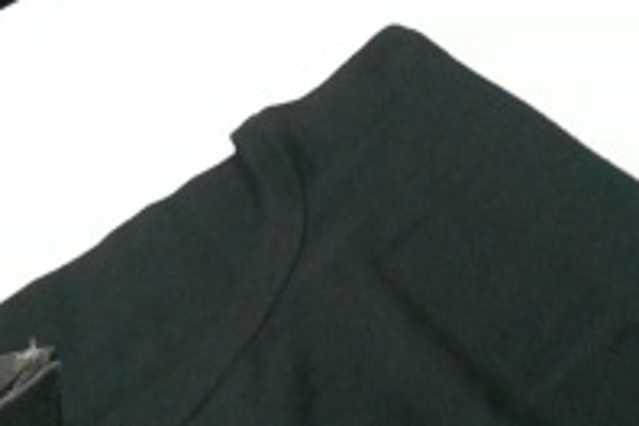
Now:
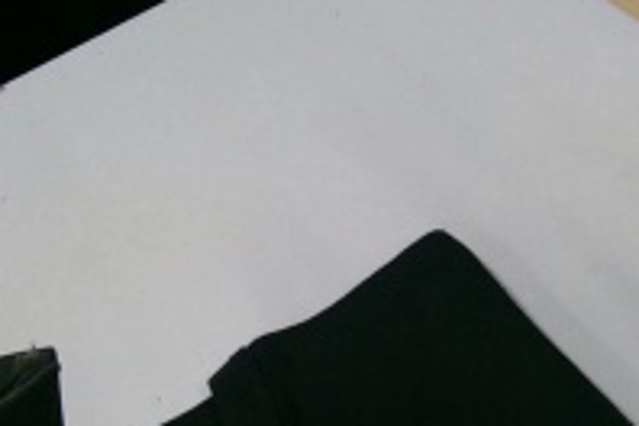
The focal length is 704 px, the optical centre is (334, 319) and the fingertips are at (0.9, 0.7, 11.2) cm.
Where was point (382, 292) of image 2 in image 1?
[357, 72]
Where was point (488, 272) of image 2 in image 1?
[452, 56]
